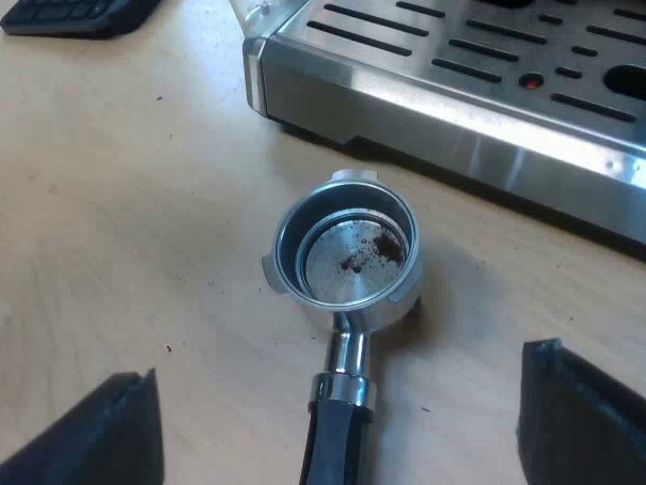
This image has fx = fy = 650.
Depth order question: does the holder at (347, 256) come after the dark keyboard at (78, 9) going away from the camera?
Nope.
Estimate how far from the lens the point at (267, 182) is. Measure in mm. Leave out the unit.
374
Let me know the depth of the point at (534, 144). Measure in mm. Leave out the unit.
281
Give the 3D distance separating the dark keyboard at (78, 9) and the holder at (347, 256). Measure in mm. Leave out the unit.
348
Camera-to-point at (387, 189) range in mm? Leave out the unit.
263
How much distance separates the camera from the point at (387, 309) in mm? Leave out the unit.
248
need distance the point at (387, 189) to the point at (534, 144)
Measure in mm. Leave out the unit.
70
